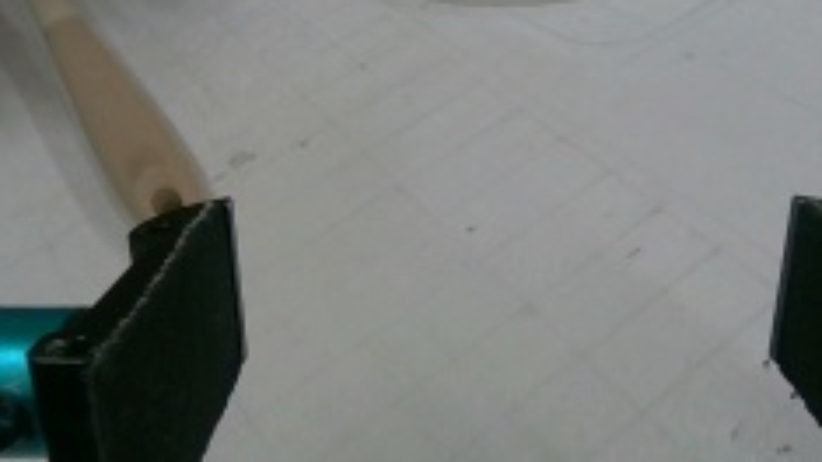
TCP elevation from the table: 7.1 cm
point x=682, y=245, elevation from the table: 0.0 cm
